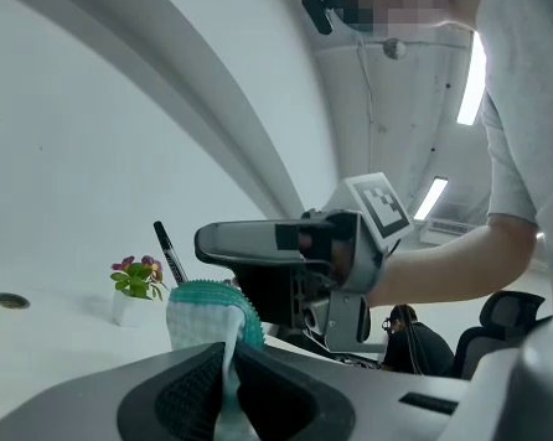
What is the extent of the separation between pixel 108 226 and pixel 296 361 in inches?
19.44

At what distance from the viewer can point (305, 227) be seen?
5.79 inches

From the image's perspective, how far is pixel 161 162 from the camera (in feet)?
1.578

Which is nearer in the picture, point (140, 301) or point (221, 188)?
point (140, 301)

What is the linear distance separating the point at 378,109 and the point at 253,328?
302.0 centimetres

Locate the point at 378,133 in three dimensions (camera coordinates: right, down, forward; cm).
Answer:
(151.2, -128.1, 263.8)

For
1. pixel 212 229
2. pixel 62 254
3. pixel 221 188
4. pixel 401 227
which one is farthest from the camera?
pixel 221 188

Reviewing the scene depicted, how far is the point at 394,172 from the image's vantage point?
323.9cm

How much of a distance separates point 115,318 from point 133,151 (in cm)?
41.8

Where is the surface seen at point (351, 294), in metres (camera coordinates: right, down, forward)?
(0.063, 0.057, 0.145)

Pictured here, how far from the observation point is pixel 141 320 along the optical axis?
28.3 centimetres

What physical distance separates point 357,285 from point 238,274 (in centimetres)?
10.2

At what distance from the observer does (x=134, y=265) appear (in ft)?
0.952

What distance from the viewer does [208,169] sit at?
2.177 ft

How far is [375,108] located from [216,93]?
250.8 centimetres

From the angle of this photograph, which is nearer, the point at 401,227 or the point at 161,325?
the point at 401,227

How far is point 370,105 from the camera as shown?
2057 millimetres

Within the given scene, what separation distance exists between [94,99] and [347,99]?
8.136 feet

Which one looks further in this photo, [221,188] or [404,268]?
[221,188]

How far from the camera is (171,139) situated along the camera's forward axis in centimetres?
50.7

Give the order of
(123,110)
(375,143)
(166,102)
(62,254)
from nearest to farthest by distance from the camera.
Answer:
(62,254), (123,110), (166,102), (375,143)

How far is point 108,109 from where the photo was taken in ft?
1.054

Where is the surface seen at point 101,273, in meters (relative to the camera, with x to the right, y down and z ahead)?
(-0.417, 0.116, 0.313)
